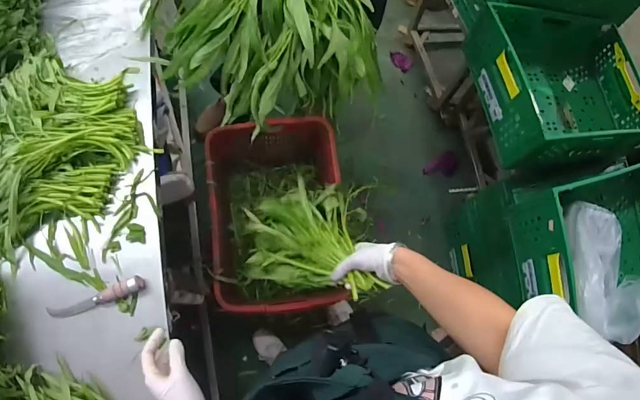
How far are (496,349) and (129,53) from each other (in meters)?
0.821

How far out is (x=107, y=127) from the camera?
61.7cm

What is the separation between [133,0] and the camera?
0.725m

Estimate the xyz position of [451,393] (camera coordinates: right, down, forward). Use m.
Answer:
(0.100, 0.136, 0.248)

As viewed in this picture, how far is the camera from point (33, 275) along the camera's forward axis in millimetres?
577

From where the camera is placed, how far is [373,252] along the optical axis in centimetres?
58.3

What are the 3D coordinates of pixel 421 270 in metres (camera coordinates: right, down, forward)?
(0.142, 0.095, 0.523)

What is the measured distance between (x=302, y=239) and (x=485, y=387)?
0.447m

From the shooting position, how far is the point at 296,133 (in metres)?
1.301

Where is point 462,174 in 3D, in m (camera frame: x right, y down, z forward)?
(0.598, -0.101, 1.560)

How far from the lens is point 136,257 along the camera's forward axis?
1.998 feet

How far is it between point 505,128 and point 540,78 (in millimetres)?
353

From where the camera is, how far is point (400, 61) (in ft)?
5.610

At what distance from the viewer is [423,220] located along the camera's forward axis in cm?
152.2

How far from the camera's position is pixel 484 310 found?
0.431m
